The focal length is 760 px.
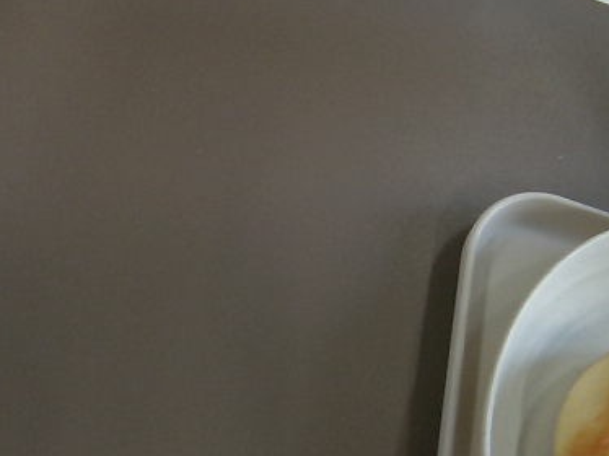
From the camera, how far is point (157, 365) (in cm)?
23.9

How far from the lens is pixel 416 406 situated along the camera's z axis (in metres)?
0.26

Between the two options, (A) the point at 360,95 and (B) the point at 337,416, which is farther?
(A) the point at 360,95

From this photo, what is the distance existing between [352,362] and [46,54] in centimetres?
15.2

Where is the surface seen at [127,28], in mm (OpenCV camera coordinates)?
(-65, -74, 284)

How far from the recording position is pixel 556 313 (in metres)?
0.28

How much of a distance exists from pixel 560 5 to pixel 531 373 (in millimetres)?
179

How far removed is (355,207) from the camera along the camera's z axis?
0.924 ft

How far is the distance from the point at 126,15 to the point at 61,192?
0.251 feet

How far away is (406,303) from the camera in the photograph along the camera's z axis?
272 mm

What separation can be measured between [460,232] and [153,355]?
12.5cm

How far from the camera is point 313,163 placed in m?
0.28

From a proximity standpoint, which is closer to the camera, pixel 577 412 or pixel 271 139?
pixel 577 412

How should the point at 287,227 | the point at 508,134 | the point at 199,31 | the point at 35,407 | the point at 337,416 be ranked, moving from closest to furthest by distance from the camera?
the point at 35,407 < the point at 337,416 < the point at 287,227 < the point at 199,31 < the point at 508,134

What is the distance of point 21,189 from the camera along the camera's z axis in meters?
0.25

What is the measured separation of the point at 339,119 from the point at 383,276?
64mm

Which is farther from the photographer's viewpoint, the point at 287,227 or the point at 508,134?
the point at 508,134

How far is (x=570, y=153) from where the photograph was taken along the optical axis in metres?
0.32

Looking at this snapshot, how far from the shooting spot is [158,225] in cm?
25.8

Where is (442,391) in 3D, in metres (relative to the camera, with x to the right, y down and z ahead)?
(0.048, 0.057, 0.262)

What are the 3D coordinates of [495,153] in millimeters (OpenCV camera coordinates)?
(78, -30, 310)

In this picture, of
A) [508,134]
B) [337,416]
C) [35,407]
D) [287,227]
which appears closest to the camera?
[35,407]
